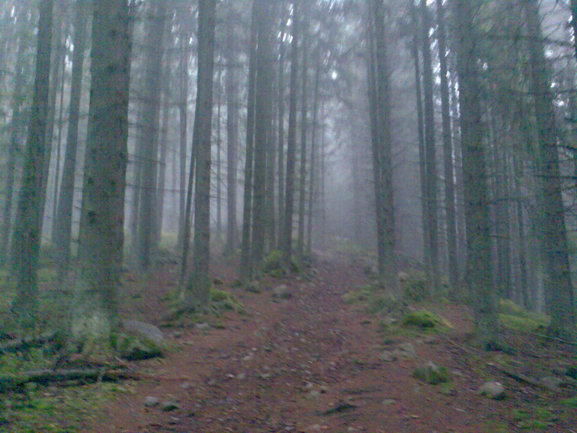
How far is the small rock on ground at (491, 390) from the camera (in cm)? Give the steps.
Edges: (478, 389), (505, 393)
Real span ~ 38.2 cm
Span in the image = sqrt((505 - 478)**2 + (393 - 389)**2) = 27 px
Focal length ~ 460 px
Distance = focal length * real span / span in the image = 460 * 38.2 / 27 = 650.8 cm
